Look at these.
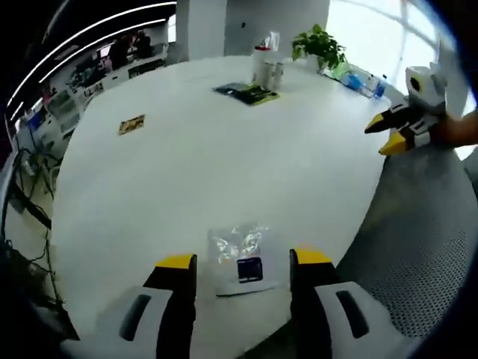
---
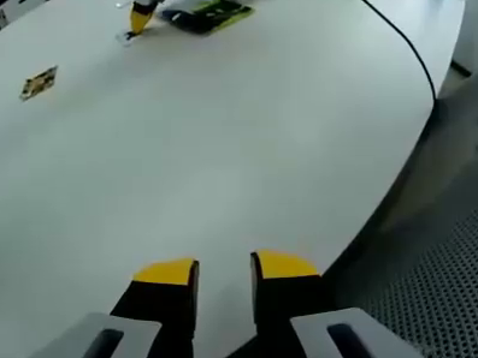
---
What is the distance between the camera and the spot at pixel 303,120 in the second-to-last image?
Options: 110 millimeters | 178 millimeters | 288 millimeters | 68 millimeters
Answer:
288 millimeters
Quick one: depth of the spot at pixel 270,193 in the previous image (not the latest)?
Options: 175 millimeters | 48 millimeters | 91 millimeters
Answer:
175 millimeters
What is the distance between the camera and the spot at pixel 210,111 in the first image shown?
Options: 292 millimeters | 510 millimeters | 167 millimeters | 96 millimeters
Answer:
292 millimeters
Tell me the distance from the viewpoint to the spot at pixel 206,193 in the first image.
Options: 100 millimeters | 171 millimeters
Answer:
171 millimeters
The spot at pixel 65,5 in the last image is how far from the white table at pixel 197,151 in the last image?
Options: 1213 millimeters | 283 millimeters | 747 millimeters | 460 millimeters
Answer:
747 millimeters
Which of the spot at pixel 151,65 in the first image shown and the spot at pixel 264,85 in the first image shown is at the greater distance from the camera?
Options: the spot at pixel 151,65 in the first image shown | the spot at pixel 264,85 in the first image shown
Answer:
the spot at pixel 151,65 in the first image shown
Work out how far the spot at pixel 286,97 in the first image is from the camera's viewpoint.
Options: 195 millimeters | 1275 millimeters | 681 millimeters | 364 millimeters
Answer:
364 millimeters
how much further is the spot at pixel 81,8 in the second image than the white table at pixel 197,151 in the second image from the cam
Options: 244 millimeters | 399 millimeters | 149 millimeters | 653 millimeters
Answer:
244 millimeters
